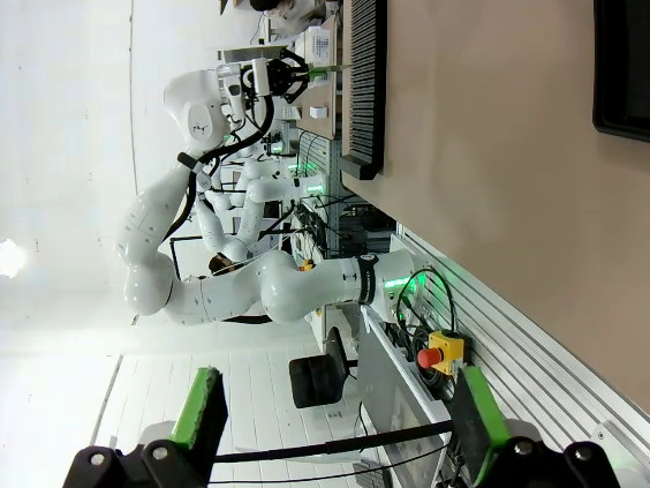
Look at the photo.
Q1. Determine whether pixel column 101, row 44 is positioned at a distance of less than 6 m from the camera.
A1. Yes

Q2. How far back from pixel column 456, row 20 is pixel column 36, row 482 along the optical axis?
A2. Approximately 1.64 m.

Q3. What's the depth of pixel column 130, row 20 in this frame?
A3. It's roughly 4.08 m from the lens.

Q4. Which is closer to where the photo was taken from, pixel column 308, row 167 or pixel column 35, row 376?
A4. Should be pixel column 308, row 167.

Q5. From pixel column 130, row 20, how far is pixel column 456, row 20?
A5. ~4.97 m

